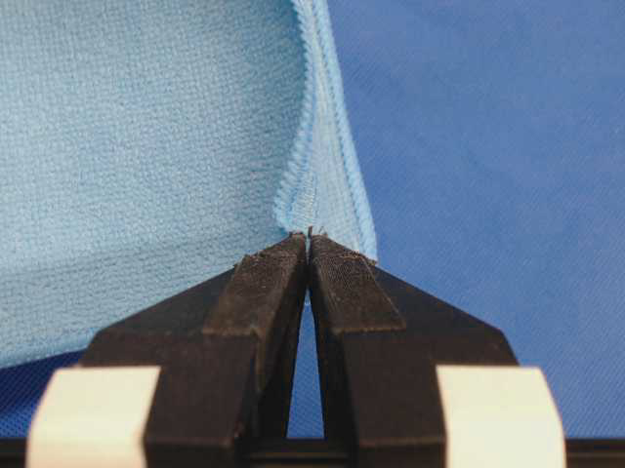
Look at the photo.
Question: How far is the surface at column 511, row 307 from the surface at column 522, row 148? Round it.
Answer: Straight line: 4 inches.

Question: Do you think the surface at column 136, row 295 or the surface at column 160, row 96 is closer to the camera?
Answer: The surface at column 136, row 295 is nearer the lens.

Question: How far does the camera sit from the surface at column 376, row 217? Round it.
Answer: Close to 8 inches.

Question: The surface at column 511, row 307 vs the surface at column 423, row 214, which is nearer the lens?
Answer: The surface at column 511, row 307, by the look of it.

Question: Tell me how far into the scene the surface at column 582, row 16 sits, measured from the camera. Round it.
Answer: 8 inches, roughly.

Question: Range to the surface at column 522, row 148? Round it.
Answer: Estimated at 8 inches.

